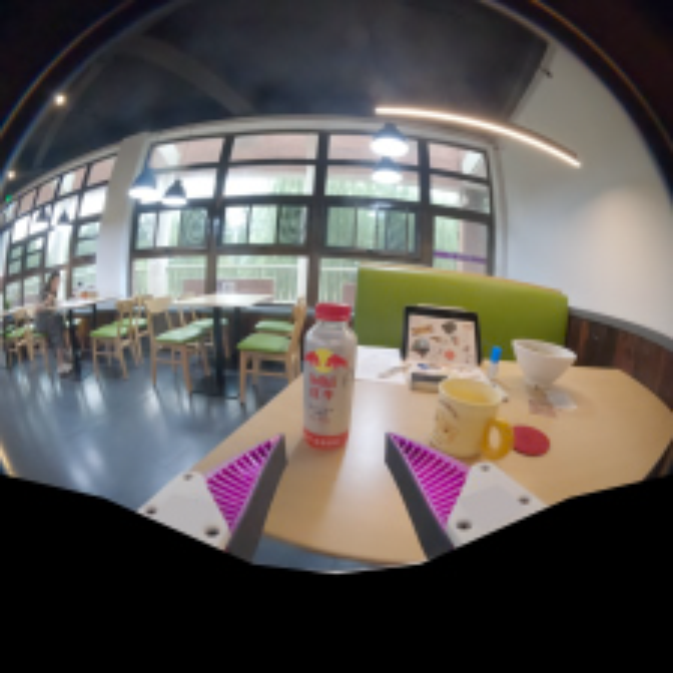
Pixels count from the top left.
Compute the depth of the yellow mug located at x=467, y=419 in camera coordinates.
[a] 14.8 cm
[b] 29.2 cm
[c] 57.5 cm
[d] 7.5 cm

[b]

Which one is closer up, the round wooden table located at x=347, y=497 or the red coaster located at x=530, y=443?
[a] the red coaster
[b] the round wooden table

[b]

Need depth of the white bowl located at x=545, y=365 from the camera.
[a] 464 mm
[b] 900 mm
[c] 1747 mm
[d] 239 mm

[a]

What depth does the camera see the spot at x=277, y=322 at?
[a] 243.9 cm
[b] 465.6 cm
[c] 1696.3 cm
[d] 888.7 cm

[a]

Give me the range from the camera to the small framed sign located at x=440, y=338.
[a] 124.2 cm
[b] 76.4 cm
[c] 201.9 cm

[b]

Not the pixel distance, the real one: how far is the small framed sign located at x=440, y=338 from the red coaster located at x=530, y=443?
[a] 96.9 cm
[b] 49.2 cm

[b]

